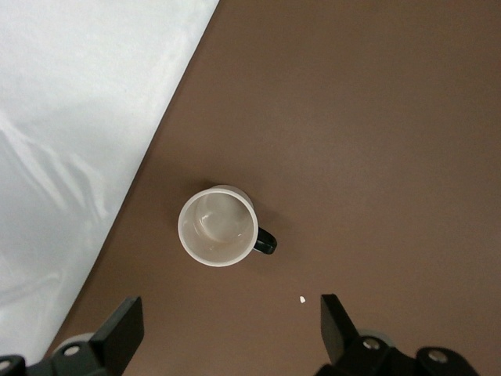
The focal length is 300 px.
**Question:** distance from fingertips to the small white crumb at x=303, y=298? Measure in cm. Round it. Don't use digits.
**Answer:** thirty-two centimetres

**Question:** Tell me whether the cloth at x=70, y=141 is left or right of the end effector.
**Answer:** left

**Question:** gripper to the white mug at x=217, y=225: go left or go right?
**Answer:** left

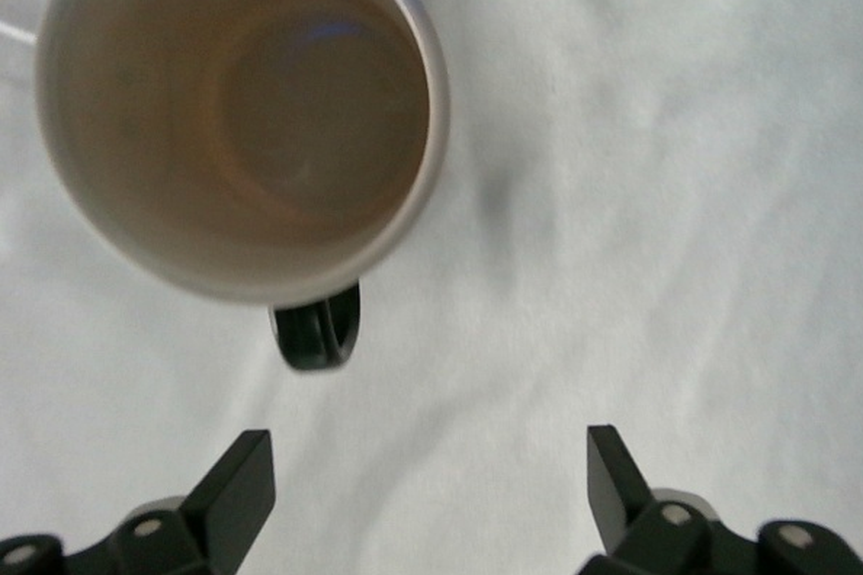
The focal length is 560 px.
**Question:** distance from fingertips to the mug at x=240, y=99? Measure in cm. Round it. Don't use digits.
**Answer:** fourteen centimetres

